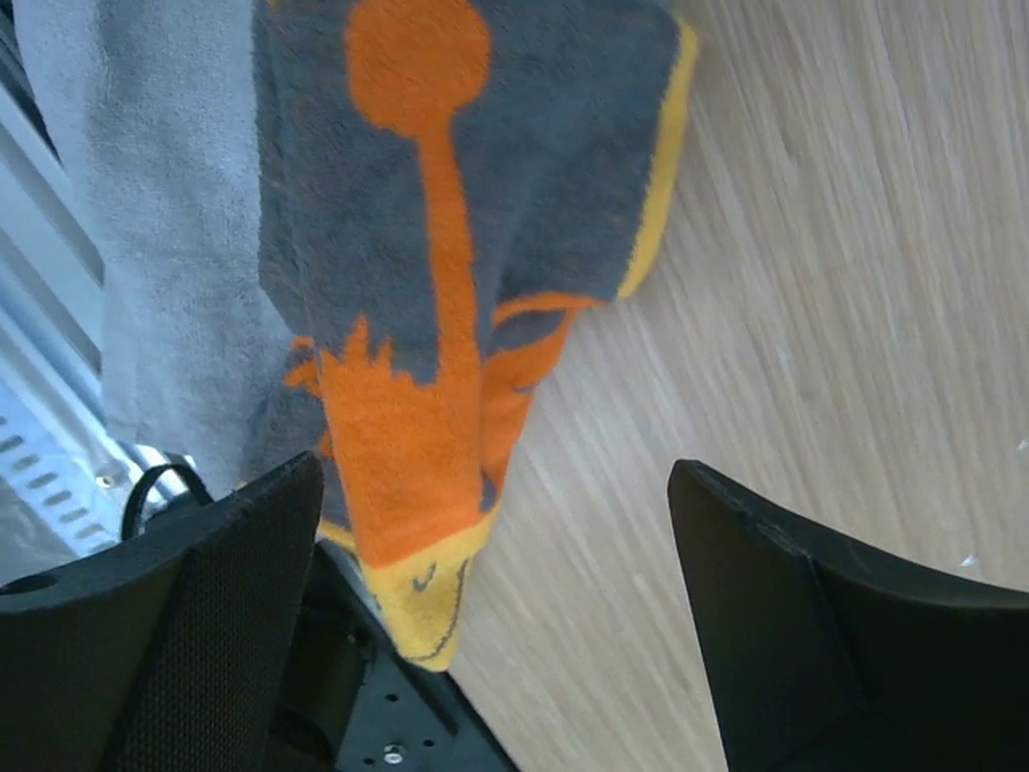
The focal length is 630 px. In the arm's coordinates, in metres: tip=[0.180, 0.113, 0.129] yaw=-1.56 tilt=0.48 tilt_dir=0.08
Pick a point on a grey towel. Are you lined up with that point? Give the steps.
Grey towel: at (140, 81)
Where the gripper would land: (512, 345)
Offset right in the picture ≈ -0.128 m
Offset up in the picture ≈ 0.088 m
Picture right, in the arm's axes = (cos(yaw), sin(yaw)) = (cos(-1.56), sin(-1.56)) = (0.011, -1.000)
Picture up, in the arm's axes = (-sin(yaw), cos(yaw)) = (1.000, 0.011)
Move = offset right * picture right + offset up * picture up = -0.128 * (0.011, -1.000) + 0.088 * (1.000, 0.011) = (0.087, 0.129) m
New position = tip + move = (0.180, 0.113) + (0.087, 0.129) = (0.267, 0.242) m
Distance to move = sqrt(0.087^2 + 0.129^2) = 0.156 m
Lined up (within 0.02 m)? 0.156 >= 0.02, so no
